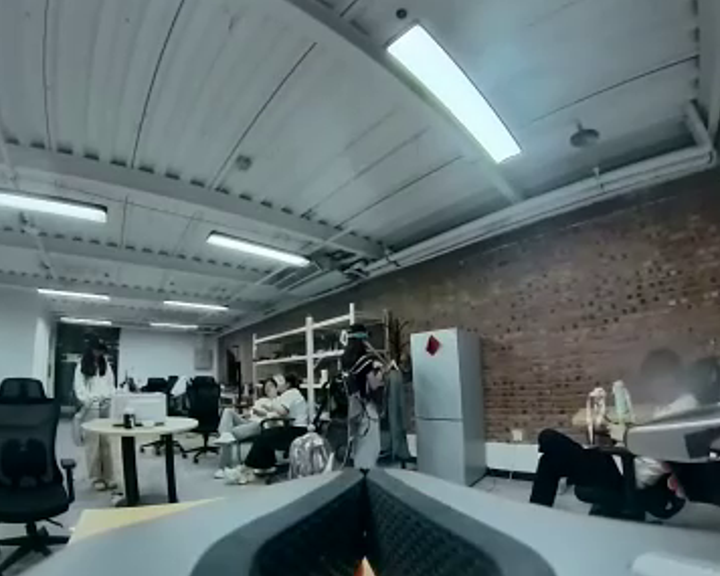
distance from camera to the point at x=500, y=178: 95in
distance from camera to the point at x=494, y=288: 119in
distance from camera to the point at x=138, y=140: 76in
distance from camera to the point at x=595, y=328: 89in
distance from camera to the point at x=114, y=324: 169in
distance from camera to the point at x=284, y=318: 211in
